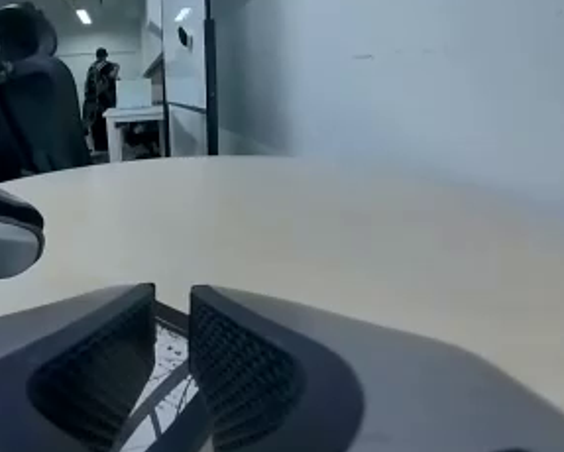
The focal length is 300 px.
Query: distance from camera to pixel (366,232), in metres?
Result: About 0.378 m.
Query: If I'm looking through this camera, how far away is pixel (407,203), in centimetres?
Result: About 46.6 cm.
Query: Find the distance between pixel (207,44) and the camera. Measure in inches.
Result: About 32.8 in.
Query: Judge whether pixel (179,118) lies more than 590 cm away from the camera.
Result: No.
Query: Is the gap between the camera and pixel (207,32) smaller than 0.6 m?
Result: No.
